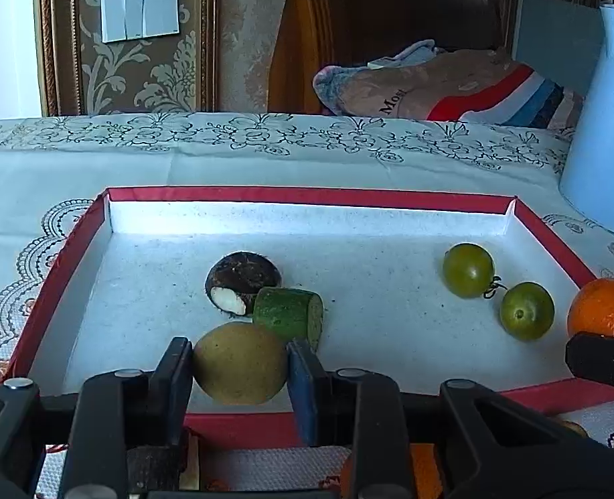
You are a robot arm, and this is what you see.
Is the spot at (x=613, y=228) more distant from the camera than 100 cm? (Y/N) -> N
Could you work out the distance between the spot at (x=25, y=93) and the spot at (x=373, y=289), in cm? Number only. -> 72.5
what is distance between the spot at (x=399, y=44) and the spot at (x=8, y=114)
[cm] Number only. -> 119.7
